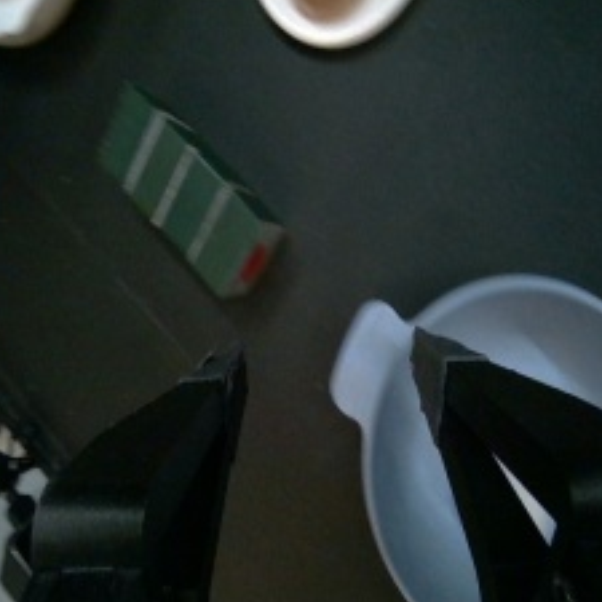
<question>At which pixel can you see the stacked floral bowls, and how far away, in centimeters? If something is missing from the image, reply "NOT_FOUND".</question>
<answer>NOT_FOUND</answer>
